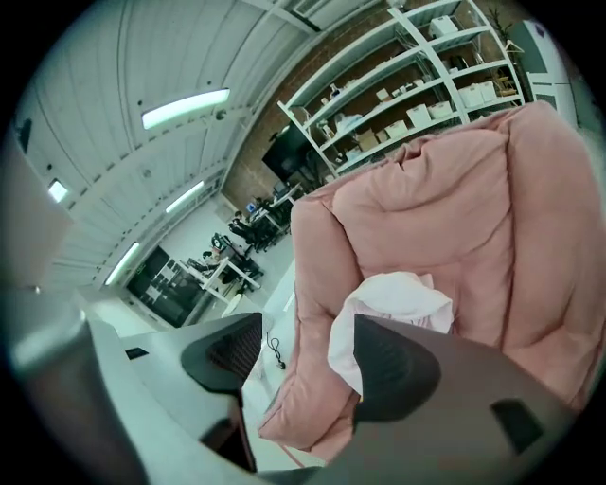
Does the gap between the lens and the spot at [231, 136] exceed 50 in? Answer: yes
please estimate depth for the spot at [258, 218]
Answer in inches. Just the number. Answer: 174.8
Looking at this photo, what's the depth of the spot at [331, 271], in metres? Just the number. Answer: 0.355
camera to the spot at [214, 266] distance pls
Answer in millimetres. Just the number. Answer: 2164
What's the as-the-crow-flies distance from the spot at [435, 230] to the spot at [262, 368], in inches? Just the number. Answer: 37.1
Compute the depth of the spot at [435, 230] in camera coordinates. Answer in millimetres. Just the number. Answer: 220
